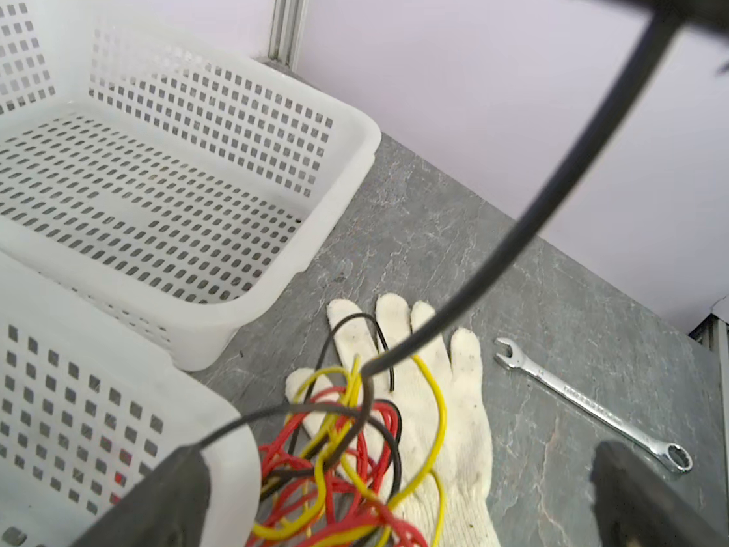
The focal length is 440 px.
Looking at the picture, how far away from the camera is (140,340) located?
7.71 inches

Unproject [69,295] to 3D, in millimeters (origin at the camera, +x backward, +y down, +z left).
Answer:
(-198, 7, 125)

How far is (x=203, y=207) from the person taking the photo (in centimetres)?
40.2

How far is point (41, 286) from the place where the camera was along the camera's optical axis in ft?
0.647

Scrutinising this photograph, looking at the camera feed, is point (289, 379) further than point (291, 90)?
No

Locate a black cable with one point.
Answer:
(536,215)

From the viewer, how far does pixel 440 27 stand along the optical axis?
0.557 meters

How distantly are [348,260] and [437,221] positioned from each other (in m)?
0.136

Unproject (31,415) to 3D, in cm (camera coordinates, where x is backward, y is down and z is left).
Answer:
(-21.7, 5.8, 15.0)

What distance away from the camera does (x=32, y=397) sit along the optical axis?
0.712 feet

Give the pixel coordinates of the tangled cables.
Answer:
(339, 486)

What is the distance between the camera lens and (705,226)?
1.620 ft

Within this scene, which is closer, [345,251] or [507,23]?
[345,251]

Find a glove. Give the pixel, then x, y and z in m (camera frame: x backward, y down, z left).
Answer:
(460,445), at (-0.320, 0.111, -0.069)

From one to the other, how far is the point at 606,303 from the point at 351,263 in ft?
0.973

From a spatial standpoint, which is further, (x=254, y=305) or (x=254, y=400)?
(x=254, y=400)

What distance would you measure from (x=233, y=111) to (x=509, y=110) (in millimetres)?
352

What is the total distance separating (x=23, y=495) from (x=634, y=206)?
60.8cm

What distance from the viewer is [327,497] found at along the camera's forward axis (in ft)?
0.834

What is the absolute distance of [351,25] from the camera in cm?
62.9
